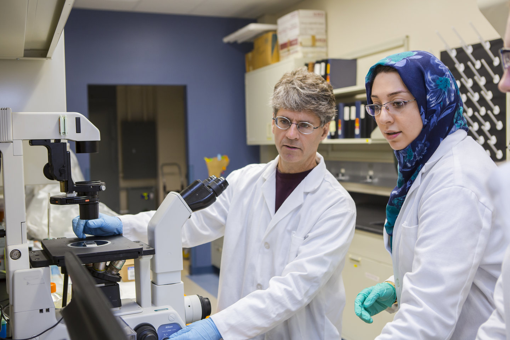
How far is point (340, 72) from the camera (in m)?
3.527
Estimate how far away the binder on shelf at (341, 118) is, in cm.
344.9
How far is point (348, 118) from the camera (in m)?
3.387
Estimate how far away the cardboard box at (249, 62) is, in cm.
471.1
